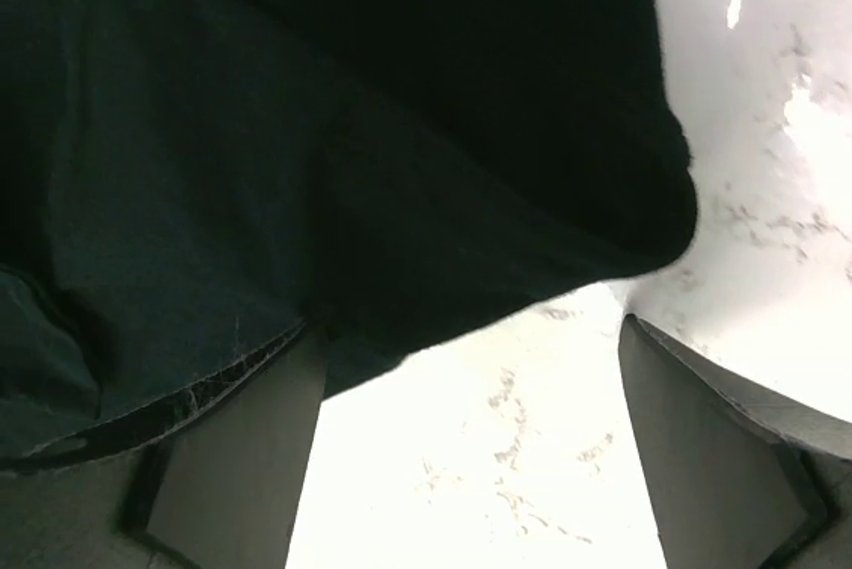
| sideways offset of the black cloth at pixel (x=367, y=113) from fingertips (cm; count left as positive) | 2.3 |
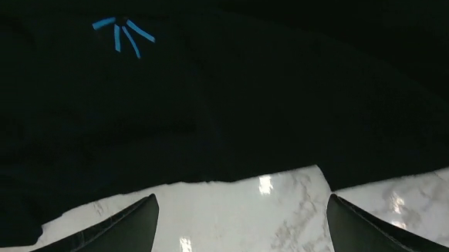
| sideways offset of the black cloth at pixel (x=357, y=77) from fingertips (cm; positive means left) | -6.5 |
